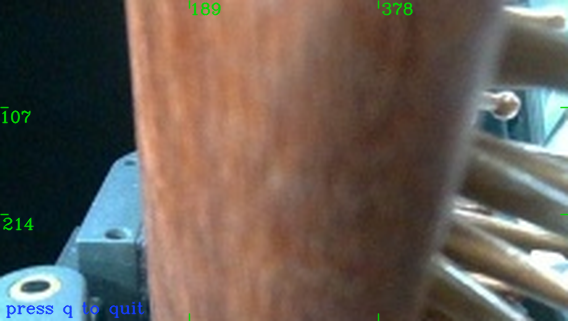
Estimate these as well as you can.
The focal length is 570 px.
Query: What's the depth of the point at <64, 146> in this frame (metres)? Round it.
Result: 1.2 meters.
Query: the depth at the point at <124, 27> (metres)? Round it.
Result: 1.2 meters.
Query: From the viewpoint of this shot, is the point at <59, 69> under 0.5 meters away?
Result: Nope.
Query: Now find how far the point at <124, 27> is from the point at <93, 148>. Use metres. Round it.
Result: 0.3 meters.
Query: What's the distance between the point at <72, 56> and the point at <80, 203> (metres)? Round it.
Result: 0.3 meters.
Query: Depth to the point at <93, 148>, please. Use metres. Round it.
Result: 1.3 meters.
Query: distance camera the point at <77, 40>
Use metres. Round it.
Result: 1.2 meters.
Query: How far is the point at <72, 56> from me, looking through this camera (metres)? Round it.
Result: 1.2 meters.
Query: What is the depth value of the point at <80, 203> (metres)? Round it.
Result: 1.3 meters.
